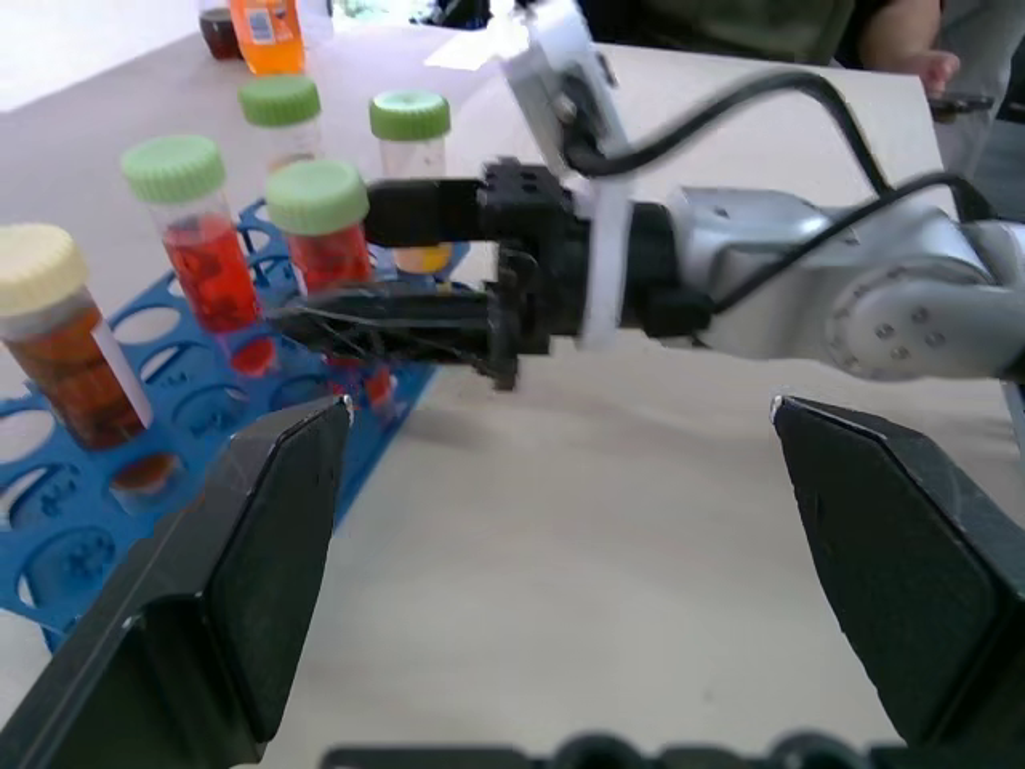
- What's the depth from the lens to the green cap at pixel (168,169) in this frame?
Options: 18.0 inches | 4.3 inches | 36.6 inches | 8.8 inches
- 8.8 inches
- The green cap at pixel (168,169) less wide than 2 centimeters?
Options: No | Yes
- No
